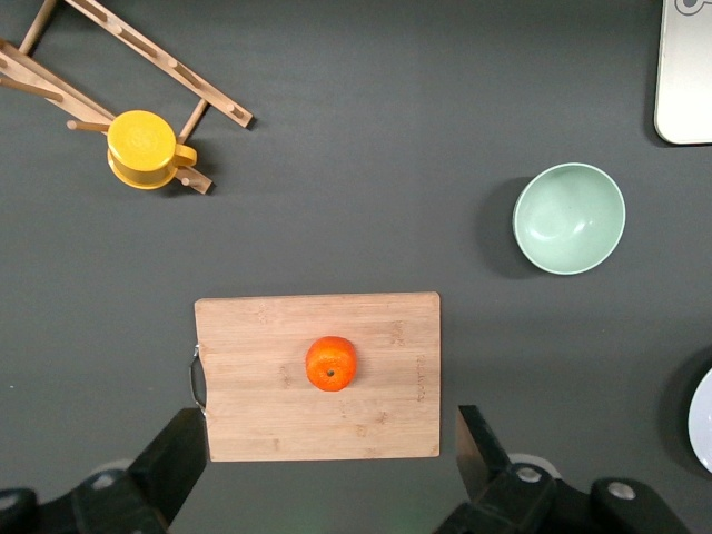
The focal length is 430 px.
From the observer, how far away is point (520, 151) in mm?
557

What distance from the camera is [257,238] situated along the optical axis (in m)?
0.58

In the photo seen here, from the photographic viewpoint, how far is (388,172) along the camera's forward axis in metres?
0.56

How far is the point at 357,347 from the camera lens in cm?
58.8

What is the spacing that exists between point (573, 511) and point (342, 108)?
1.734ft

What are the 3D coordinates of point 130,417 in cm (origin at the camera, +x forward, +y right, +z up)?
(62.1, -33.2, -21.2)

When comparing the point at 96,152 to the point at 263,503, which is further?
the point at 263,503

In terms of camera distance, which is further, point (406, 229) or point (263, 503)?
point (263, 503)

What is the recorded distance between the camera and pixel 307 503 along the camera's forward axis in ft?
2.10

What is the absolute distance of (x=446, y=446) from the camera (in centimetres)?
62.3

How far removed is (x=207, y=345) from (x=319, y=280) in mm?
178

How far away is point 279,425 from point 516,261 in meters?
0.40

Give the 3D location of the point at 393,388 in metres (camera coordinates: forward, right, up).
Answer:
(0.597, 0.047, -0.162)

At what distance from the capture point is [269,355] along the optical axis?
1.943 feet

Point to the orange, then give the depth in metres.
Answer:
(330, 363), 0.533 metres

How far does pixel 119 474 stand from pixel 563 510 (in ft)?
0.36

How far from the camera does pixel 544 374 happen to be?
0.60 m
